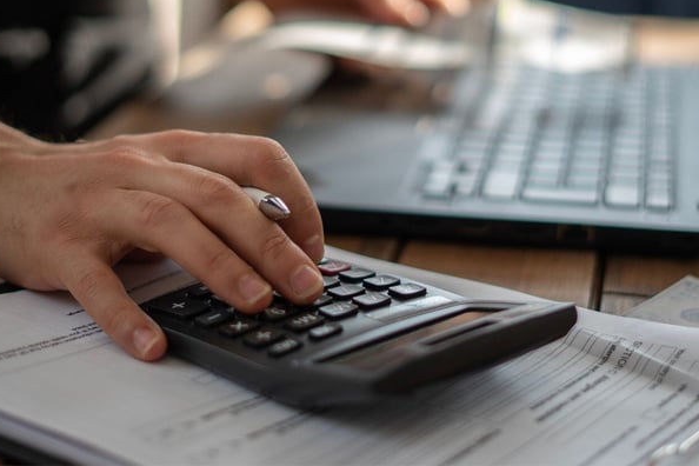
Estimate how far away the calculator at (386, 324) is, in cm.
48.6
